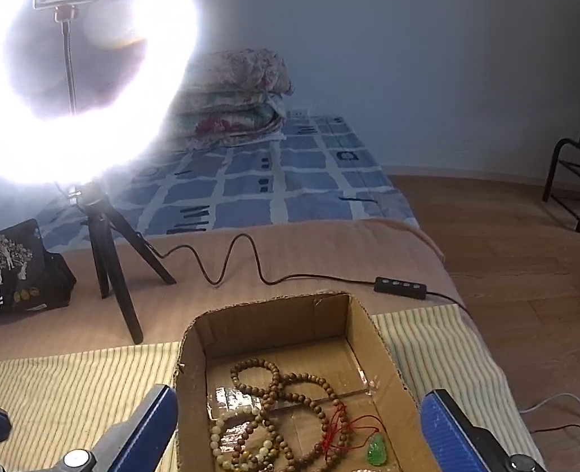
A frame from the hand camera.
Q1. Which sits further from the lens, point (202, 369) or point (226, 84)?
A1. Point (226, 84) is the more distant one.

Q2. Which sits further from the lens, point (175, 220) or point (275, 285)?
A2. Point (175, 220) is the more distant one.

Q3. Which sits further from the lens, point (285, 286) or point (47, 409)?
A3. Point (285, 286) is the more distant one.

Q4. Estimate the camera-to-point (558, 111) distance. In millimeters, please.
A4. Point (558, 111) sits about 1437 mm away.

